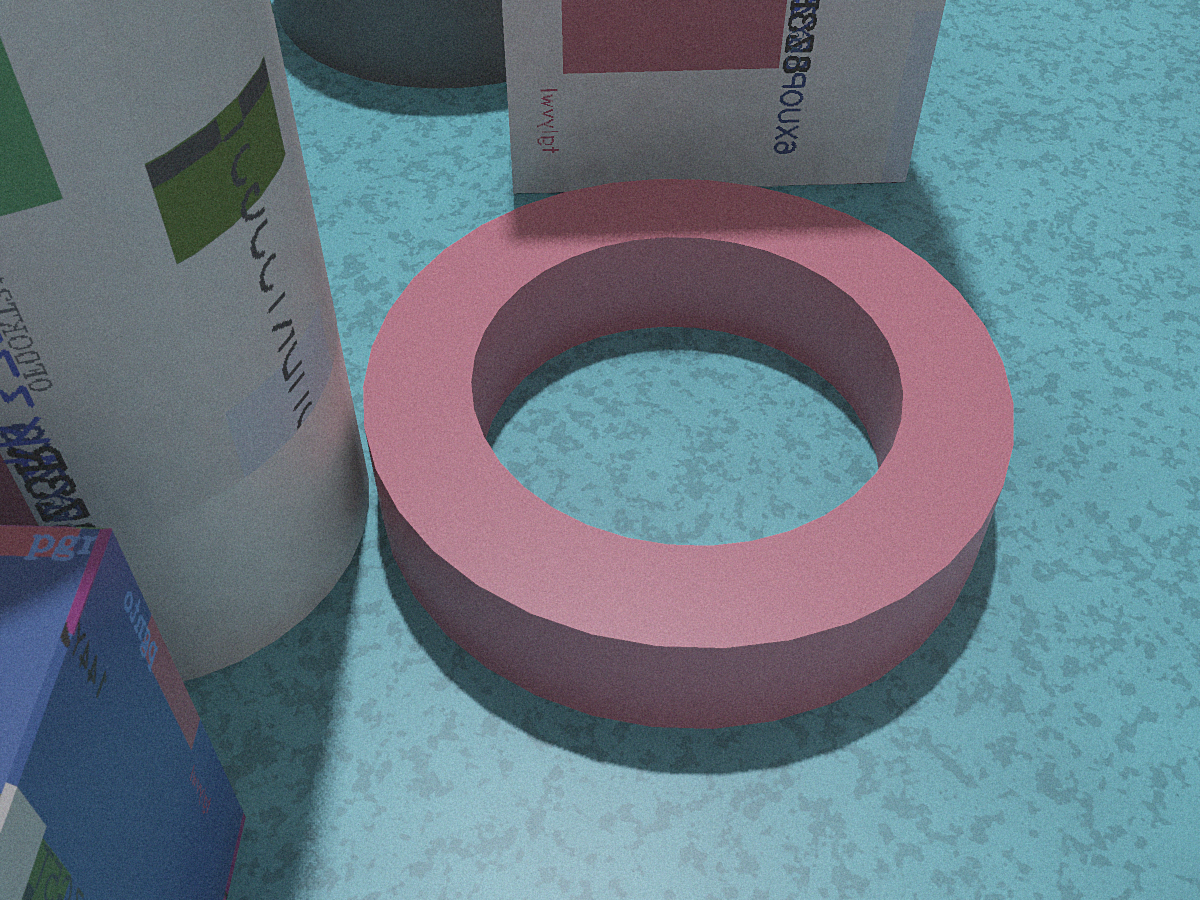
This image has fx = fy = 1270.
What's the front-to-back distance from pixel (x=425, y=582) to pixel (x=675, y=13), relative to the camera? Reply in plain English.
Answer: Pixel (x=675, y=13) is farther by 2.1 in.
Measure how much further back pixel (x=967, y=744) is relative to pixel (x=22, y=800). Reply in plain English.
Answer: Depth difference is 3.3 in.
Determine the additional camera distance of pixel (x=740, y=174) over pixel (x=275, y=551). Reply in plain English.
Answer: The gap is 3.7 in.
How far away from the viewer does pixel (x=189, y=894) sit? Reply in plain English.
Answer: I'd say 6.7 in.
